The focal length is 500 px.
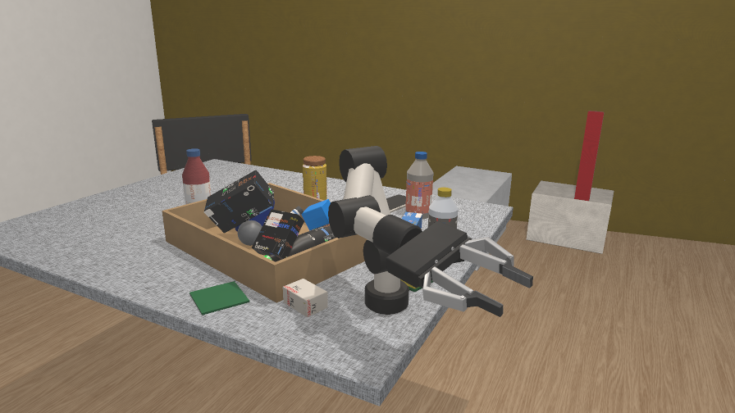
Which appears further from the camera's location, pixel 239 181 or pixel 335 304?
pixel 239 181

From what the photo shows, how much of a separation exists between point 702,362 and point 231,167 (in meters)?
1.971

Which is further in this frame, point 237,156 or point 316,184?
point 237,156

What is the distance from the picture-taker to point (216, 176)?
1.648 meters

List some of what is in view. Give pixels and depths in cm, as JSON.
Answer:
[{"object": "tile", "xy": [218, 297], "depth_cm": 90.1}, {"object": "jar", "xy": [315, 177], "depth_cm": 135.5}, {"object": "bottle", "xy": [419, 186], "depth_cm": 126.9}, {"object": "box", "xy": [239, 201], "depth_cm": 107.9}]

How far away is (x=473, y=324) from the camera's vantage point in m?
2.225

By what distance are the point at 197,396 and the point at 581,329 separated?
1.602 meters

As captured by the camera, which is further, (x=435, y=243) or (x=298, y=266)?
(x=298, y=266)

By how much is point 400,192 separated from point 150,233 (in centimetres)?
70.0

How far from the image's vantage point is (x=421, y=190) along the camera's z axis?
1272 millimetres

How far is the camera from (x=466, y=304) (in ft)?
1.991

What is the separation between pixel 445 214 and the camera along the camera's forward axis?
1068 mm

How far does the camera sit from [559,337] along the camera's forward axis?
84.37 inches

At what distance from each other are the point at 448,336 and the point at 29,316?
1.859 metres

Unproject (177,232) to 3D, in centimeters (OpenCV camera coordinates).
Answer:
(-41.4, 5.6, 109.3)

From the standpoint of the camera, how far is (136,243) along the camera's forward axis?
44.51 inches

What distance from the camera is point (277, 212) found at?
3.309 ft

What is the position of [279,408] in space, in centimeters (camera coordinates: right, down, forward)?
(-30.3, 69.4, 172.1)
